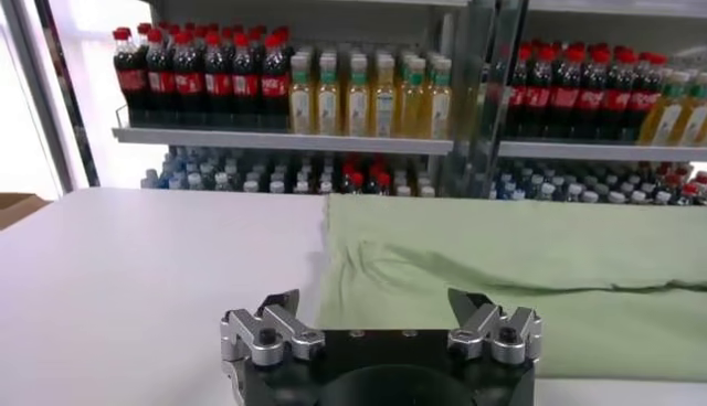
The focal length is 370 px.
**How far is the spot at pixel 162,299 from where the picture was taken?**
11.2 inches

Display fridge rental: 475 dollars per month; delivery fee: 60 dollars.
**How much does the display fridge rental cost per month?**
The display fridge rental costs 475 dollars per month.

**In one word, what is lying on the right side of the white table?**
Cloth

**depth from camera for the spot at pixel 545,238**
15.5 inches

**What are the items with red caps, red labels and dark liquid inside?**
Bottles of cola

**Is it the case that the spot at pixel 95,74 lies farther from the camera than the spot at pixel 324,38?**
Yes

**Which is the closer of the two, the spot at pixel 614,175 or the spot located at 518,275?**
The spot located at 518,275

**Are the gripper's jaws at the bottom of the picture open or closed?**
Open, holding nothing

